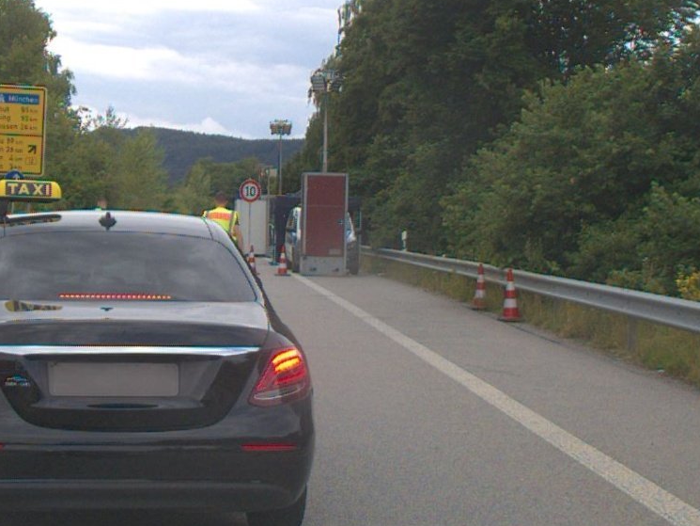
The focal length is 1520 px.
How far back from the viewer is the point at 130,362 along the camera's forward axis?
6142mm

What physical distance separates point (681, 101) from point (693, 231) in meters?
4.44

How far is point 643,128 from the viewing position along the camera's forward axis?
24.7 meters

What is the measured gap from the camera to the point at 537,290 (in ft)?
76.7

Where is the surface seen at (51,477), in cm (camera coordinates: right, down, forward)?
(-118, 81, 594)

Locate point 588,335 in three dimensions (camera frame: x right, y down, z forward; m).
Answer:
(3.12, 0.90, 20.53)

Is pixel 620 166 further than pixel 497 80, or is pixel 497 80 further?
pixel 497 80

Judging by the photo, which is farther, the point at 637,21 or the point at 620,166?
the point at 637,21

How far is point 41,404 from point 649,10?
3678 cm

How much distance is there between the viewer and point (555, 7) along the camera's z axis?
41069 mm

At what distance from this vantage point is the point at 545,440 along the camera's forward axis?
34.9 ft

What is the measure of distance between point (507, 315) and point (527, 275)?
330cm

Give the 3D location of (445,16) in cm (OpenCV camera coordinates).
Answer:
(267, -663, 4323)

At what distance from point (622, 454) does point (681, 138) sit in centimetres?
1515

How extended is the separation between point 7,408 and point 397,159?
52.4m

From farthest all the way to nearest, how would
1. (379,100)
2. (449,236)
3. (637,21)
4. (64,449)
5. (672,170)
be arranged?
(379,100) > (637,21) > (449,236) > (672,170) > (64,449)

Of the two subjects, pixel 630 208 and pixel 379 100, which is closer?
pixel 630 208

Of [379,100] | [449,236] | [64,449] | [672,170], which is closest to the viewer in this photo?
[64,449]

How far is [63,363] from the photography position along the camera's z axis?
5.98 m

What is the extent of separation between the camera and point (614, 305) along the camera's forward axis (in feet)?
61.1

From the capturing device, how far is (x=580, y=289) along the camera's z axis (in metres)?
20.9

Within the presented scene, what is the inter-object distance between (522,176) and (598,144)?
5.66 feet

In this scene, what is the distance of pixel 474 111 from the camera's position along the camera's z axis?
138 feet
